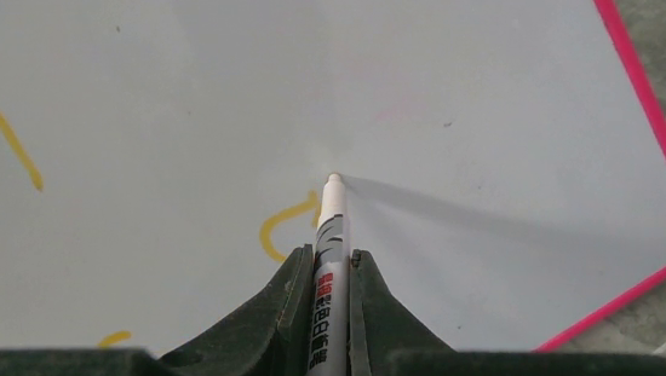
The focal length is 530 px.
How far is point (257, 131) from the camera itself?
181 mm

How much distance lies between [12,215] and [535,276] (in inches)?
7.96

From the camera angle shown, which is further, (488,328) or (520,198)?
(488,328)

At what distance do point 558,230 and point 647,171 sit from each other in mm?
41

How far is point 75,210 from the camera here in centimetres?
18.6

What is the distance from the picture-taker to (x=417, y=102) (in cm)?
18.2

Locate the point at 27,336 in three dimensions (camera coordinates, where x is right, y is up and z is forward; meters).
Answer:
(-0.118, -0.057, 0.205)

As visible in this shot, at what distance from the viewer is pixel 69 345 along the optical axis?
208 millimetres

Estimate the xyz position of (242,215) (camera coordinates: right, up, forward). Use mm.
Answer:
(-33, -10, 194)

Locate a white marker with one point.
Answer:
(329, 259)

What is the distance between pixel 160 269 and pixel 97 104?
0.211 ft

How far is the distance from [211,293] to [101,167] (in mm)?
62

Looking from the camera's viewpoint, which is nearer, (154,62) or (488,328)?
(154,62)

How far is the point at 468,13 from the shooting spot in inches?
6.73

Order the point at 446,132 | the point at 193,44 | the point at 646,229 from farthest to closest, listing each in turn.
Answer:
the point at 646,229
the point at 446,132
the point at 193,44

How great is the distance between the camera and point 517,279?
0.220 meters

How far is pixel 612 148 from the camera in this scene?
0.644ft

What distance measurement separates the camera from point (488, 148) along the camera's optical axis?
192mm
